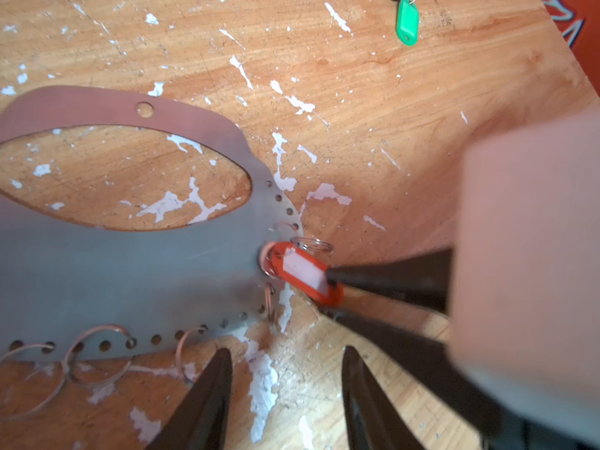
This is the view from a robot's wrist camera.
1. Is my end effector aligned on the orange-tagged key inside 2cm?
Yes.
2. Please give the three-axis offset from the jaws to the green tag. Use cm.
11 to the right, then 14 up, then 22 forward
3. Along the approach vector, what's the offset from the TCP to the orange-tagged key? Use cm.
5
